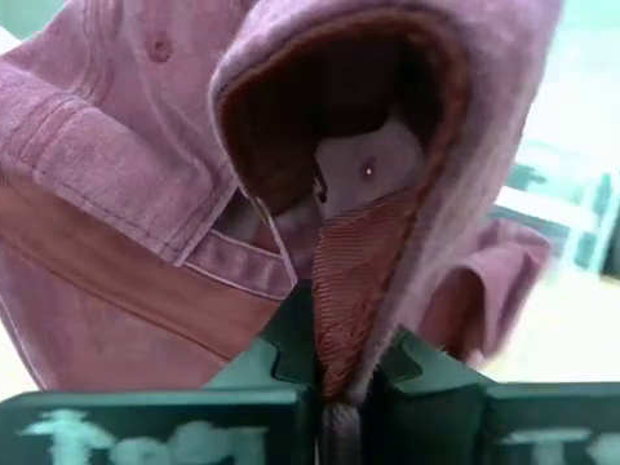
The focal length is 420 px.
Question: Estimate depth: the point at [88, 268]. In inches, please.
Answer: about 6.3 inches

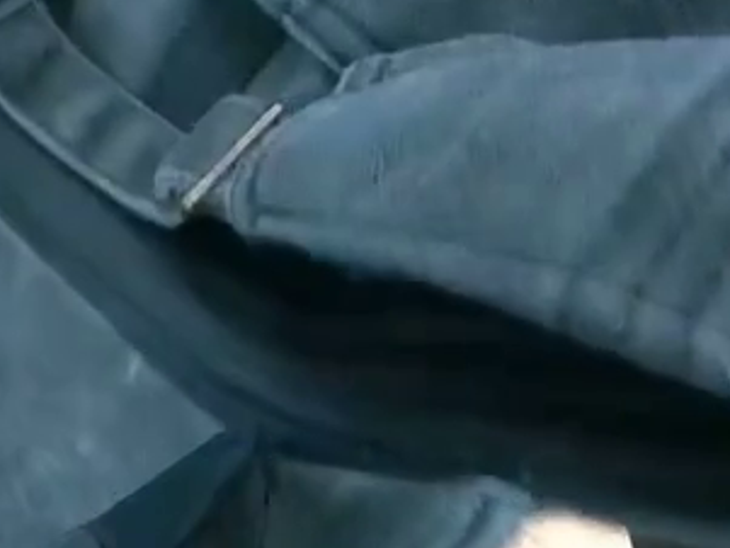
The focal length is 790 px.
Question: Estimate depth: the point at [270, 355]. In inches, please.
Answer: about 4.9 inches

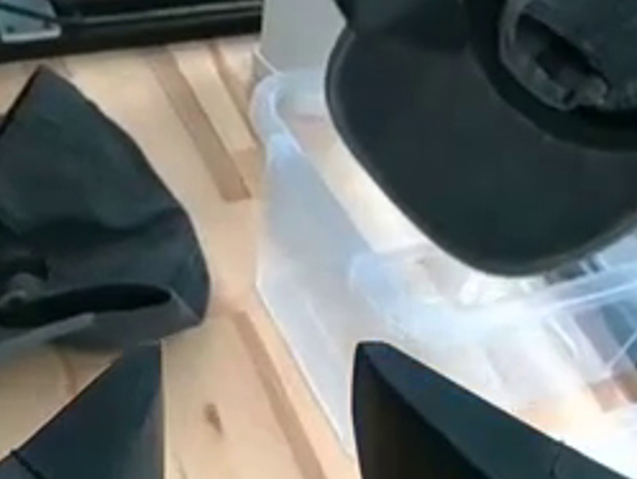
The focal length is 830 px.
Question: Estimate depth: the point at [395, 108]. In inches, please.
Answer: about 16.7 inches

